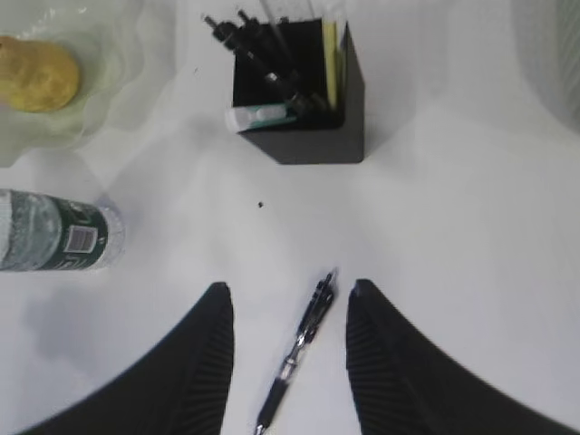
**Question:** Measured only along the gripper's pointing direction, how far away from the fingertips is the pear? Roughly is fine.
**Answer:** 31 cm.

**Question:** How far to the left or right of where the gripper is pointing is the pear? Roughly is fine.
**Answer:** 22 cm to the left.

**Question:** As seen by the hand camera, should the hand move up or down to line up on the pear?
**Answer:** Up.

